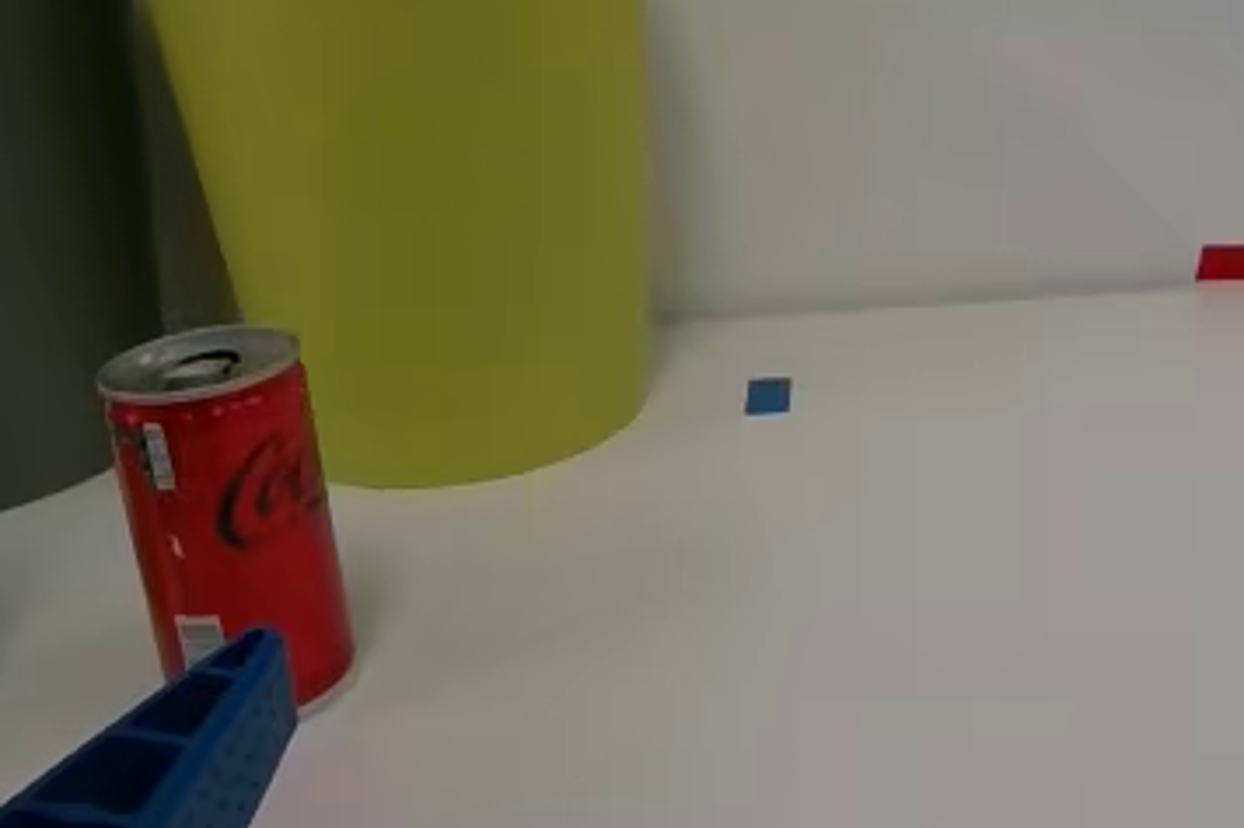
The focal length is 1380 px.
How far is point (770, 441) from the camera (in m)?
0.552
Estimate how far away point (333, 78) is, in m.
0.468
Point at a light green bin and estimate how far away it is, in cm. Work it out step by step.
Pixel: (403, 155)
Endpoints: (205, 198), (647, 163)
Size in pixels = √((647 − 205)² + (198 − 163)²) = 443 px
Physical size ≈ 16.9 cm
Depth = focal length × physical size ÷ size in pixels = 1380 × 16.9 ÷ 443 = 52.6 cm
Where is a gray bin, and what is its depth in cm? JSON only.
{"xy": [26, 200], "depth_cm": 51.0}
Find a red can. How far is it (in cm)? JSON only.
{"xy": [228, 508], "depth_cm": 36.2}
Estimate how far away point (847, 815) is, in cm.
34.2
